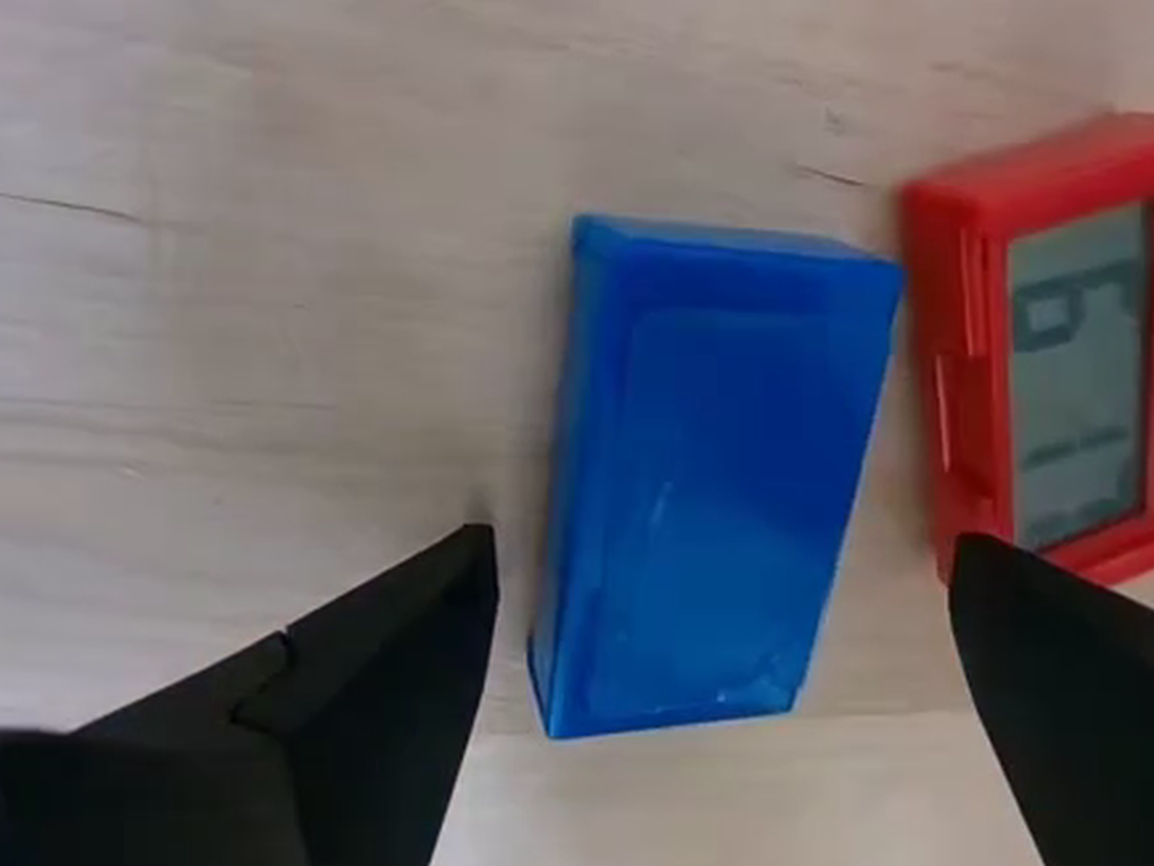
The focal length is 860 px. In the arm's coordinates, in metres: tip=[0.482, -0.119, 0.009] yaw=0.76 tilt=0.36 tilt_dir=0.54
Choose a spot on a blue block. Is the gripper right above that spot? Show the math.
Blue block: at (697, 472)
Where the gripper would land: (719, 566)
Offset right in the image ≈ -0.006 m
Offset up in the image ≈ 0.018 m
Image right, in the arm's axes = (cos(yaw), sin(yaw)) = (cos(0.76), sin(0.76)) = (0.725, 0.689)
Image up, in the arm's axes = (-sin(yaw), cos(yaw)) = (-0.689, 0.725)
Move = offset right × image right + offset up × image up = -0.006 × (0.725, 0.689) + 0.018 × (-0.689, 0.725) = (-0.017, 0.009) m
Target = tip + move = (0.482, -0.119) + (-0.017, 0.009) = (0.465, -0.110) m
Length of the move = √((-0.017)² + 0.009²) = 0.019 m
Lined up (within 0.02 m)? 0.019 < 0.02, so yes
